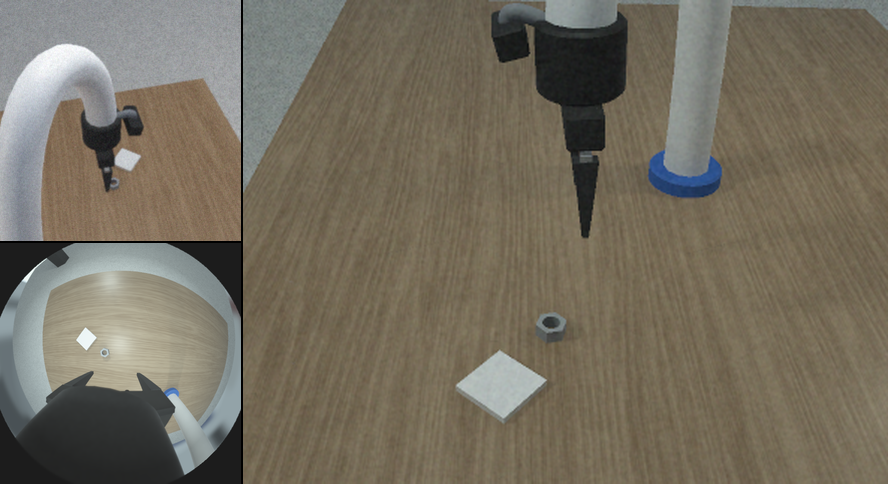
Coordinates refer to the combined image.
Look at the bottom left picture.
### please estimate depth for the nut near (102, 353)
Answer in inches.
About 9.9 inches.

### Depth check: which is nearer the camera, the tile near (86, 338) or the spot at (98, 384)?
The tile near (86, 338).

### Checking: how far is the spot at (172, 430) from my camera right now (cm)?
About 39.2 centimetres.

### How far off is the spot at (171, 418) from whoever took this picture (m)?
About 0.342 metres.

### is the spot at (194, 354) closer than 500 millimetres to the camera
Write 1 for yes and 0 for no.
1

